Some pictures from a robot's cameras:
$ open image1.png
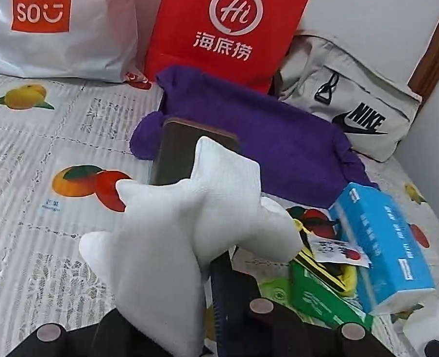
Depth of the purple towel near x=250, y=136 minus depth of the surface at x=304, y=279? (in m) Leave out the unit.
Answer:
0.202
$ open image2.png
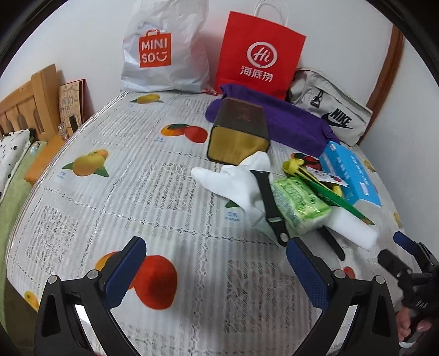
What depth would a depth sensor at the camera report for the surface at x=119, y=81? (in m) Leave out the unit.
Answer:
0.478
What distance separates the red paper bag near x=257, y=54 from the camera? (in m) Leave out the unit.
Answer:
0.349
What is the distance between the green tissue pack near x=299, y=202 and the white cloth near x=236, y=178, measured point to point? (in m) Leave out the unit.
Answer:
0.081
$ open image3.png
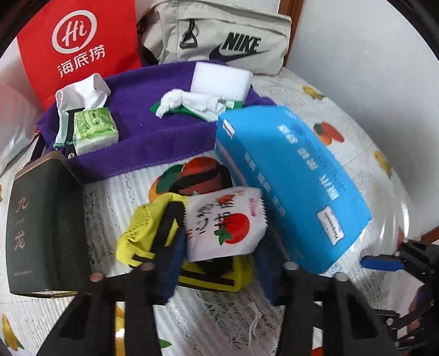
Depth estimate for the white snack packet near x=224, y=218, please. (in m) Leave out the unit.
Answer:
0.103
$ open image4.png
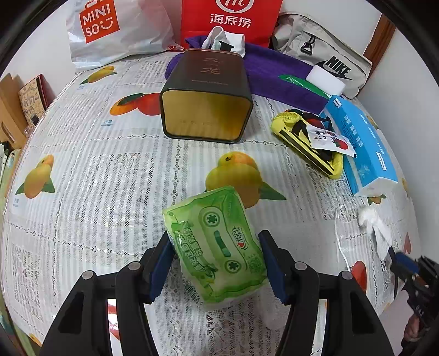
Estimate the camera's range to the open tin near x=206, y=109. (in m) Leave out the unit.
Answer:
0.136
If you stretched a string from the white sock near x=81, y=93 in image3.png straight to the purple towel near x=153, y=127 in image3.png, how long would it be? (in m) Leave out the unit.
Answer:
0.156
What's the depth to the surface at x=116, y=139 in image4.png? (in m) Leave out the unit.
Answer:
0.159
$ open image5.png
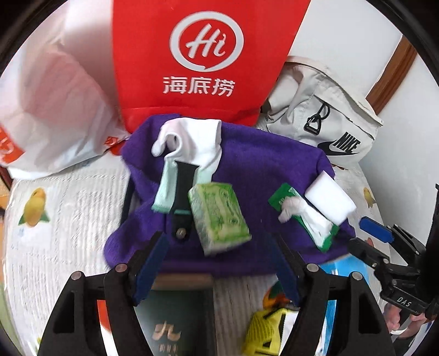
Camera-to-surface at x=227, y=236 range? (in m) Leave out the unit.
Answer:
0.168
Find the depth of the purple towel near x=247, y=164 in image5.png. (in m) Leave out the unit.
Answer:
0.262
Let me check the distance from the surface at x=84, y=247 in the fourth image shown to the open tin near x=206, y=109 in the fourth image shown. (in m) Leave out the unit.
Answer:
0.164
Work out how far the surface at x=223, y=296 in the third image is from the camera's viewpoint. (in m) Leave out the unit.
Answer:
0.119
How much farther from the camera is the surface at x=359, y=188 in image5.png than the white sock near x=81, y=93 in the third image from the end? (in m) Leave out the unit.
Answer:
0.147
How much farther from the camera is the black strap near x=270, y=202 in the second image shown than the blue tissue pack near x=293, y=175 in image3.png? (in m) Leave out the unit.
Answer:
0.064
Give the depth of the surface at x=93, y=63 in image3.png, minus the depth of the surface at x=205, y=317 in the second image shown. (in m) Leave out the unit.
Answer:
0.086
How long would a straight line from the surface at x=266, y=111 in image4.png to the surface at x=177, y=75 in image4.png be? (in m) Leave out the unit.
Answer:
0.139
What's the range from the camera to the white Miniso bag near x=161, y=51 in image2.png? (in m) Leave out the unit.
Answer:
0.281
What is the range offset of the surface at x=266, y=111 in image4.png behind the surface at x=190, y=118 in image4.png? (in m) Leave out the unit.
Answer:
0.068
